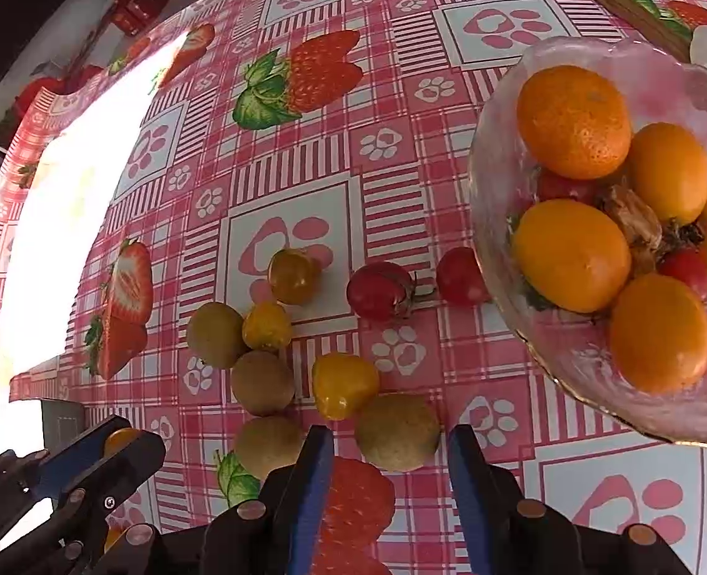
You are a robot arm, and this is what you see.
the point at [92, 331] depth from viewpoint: 0.218 m
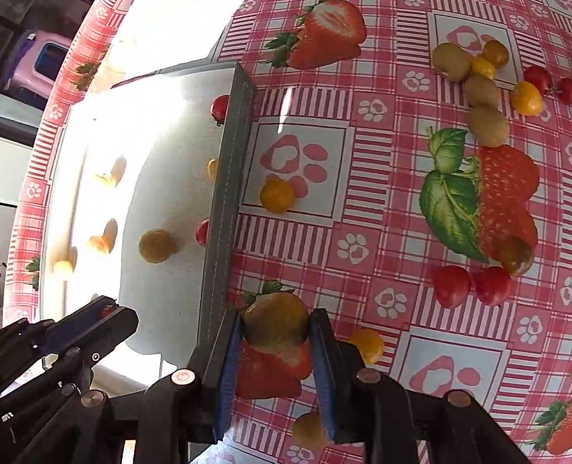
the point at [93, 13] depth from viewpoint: 0.252 m
